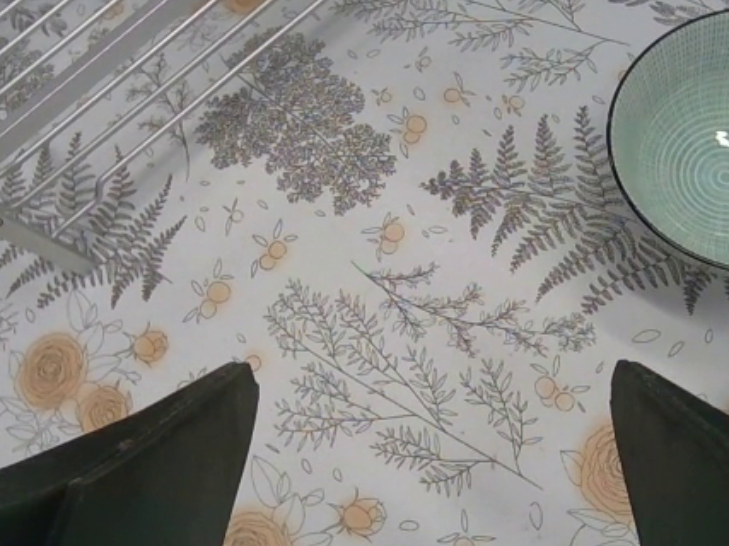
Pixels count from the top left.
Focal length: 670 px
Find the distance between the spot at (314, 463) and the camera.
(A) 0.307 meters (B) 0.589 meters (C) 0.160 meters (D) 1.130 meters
A

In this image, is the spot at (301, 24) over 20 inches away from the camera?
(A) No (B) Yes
A

